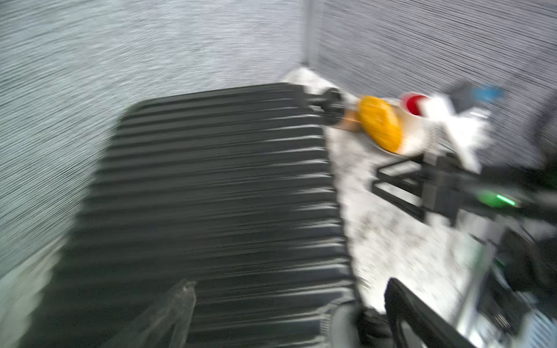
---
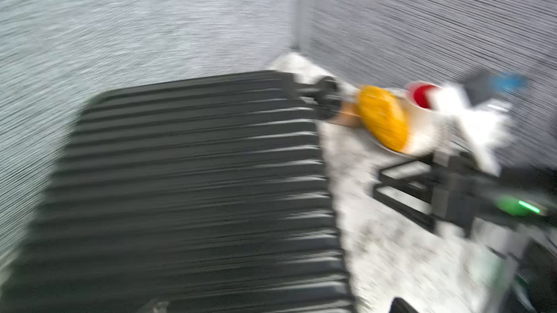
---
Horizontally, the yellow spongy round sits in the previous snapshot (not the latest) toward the right.
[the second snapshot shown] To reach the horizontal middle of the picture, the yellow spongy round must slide left.
